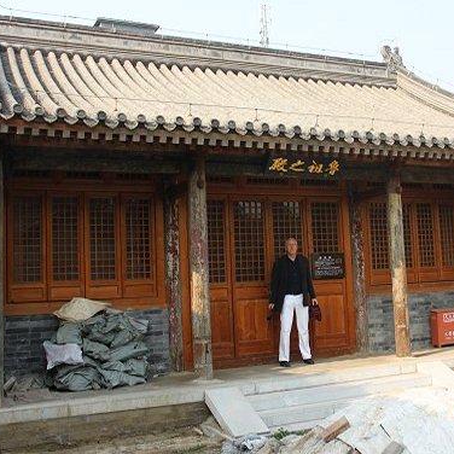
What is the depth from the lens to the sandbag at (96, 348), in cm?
749.6
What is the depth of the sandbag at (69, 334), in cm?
748.0
